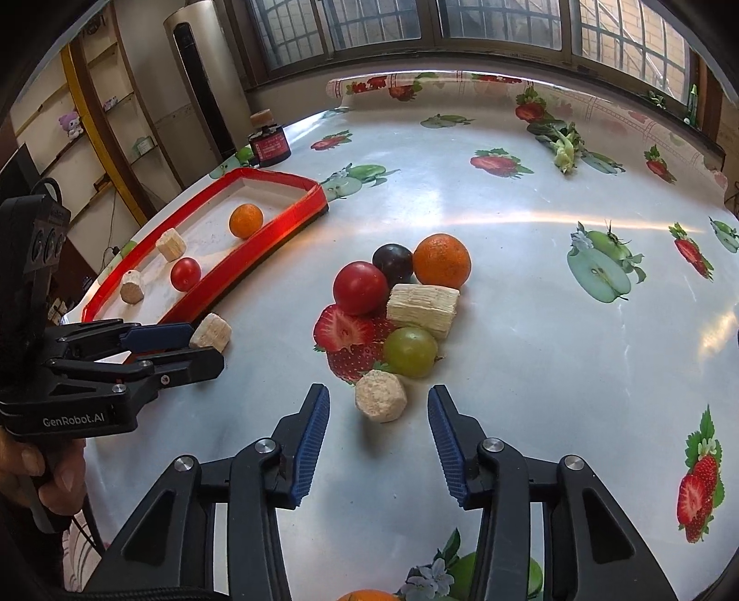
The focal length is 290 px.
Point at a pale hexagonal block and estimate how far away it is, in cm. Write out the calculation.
Pixel: (380, 396)
Endpoints: (379, 370), (382, 422)
Size in the image = sqrt((382 - 379)**2 + (422 - 370)**2) = 52 px
Actual size ~ 2.5 cm
Distance = focal length * actual size / size in the image = 290 * 2.5 / 52 = 13.9 cm
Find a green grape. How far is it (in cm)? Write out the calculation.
Pixel: (410, 351)
Endpoints: (383, 352), (438, 352)
Size in the image = 438 - 383 = 55 px
Actual size ~ 2.8 cm
Distance = focal length * actual size / size in the image = 290 * 2.8 / 55 = 14.8 cm
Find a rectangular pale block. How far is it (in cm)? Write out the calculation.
Pixel: (423, 303)
Endpoints: (416, 326), (429, 285)
Size in the image = sqrt((429 - 416)**2 + (326 - 285)**2) = 43 px
Actual size ~ 2.3 cm
Distance = focal length * actual size / size in the image = 290 * 2.3 / 43 = 15.5 cm
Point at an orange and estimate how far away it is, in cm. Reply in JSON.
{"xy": [442, 259], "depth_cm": 15.9}
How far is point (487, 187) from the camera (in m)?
0.245
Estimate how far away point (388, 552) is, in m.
0.098
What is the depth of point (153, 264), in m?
0.278
